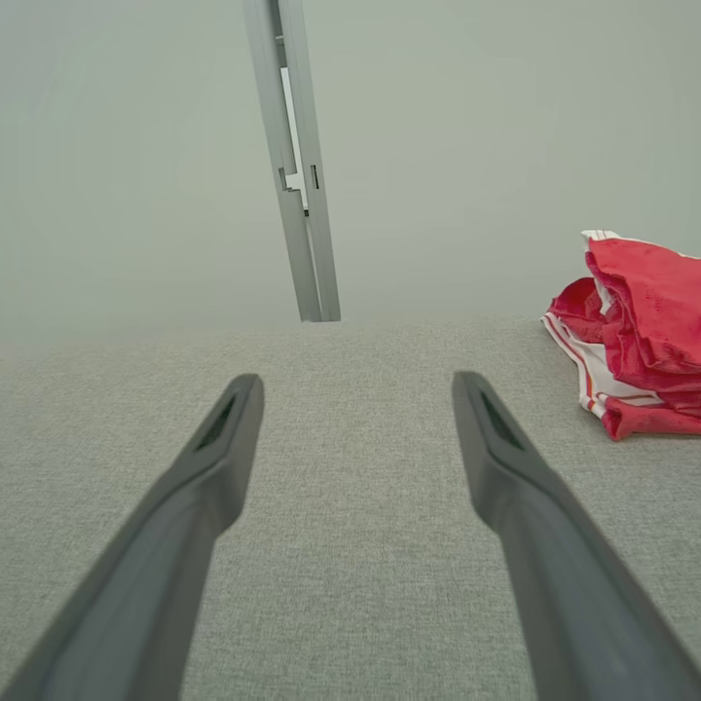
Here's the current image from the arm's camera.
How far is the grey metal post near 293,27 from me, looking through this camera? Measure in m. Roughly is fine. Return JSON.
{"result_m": 0.67}
